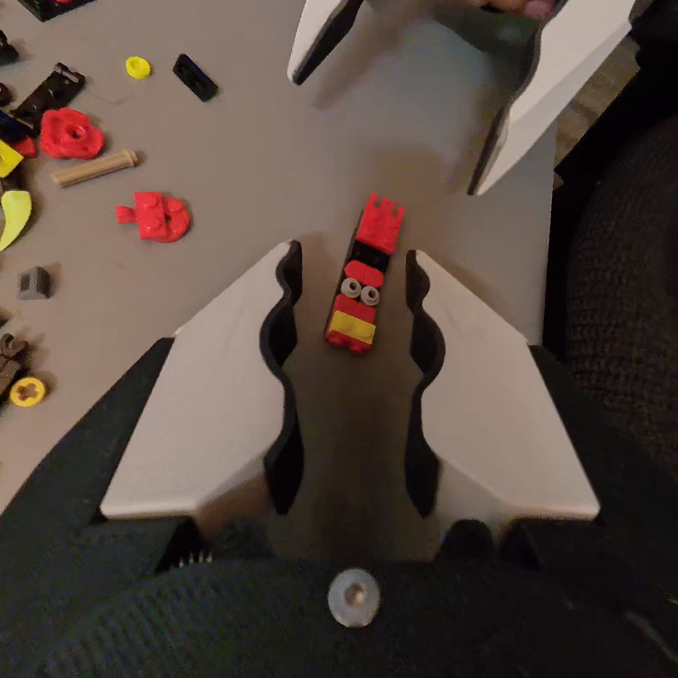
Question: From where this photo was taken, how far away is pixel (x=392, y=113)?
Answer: 20.1 cm.

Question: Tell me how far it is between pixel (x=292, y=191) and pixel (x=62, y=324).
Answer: 9.1 cm.

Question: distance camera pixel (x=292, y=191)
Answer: 17.2 cm.

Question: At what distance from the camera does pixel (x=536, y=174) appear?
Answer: 23.1 cm.

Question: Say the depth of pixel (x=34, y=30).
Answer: 14.8 cm.

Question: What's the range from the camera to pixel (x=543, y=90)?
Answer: 12.2 cm.

